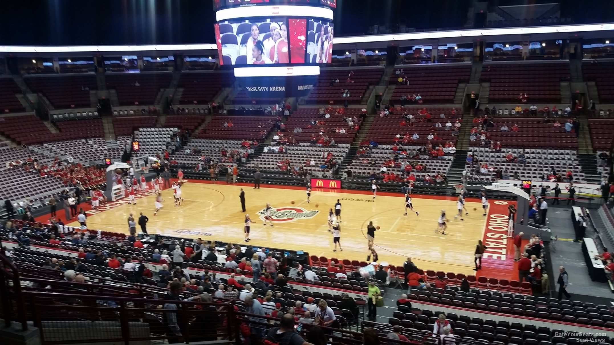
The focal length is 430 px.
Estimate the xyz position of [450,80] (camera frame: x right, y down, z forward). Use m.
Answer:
(12.95, -8.27, 38.94)

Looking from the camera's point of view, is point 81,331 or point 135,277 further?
point 135,277

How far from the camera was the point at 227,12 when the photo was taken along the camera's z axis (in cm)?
1986

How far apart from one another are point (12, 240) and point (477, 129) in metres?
29.9

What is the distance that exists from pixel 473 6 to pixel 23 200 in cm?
4184

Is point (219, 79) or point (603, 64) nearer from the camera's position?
point (603, 64)

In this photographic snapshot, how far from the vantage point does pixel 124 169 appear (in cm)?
3312

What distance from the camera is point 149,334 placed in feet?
22.1

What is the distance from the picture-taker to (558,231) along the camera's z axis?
2039 centimetres

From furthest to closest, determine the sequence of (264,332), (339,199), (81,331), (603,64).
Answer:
(603,64), (339,199), (264,332), (81,331)

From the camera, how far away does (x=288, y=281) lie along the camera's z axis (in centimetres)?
1387

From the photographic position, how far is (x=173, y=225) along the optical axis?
22.9 metres

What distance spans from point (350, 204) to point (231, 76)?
28093mm

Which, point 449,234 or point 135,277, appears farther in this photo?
point 449,234

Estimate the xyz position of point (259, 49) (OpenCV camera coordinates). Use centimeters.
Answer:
(-220, -573, 2000)

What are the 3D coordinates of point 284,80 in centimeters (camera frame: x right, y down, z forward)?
(-106, -441, 2072)

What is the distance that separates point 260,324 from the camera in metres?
6.73

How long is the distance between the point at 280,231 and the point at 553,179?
1755 cm

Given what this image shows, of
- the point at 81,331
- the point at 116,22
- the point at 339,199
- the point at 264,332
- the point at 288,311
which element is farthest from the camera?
the point at 116,22

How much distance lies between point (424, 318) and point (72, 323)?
7905mm

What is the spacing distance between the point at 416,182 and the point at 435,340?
21587 millimetres

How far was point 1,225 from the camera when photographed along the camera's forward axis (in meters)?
21.5

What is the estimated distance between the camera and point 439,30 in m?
36.1
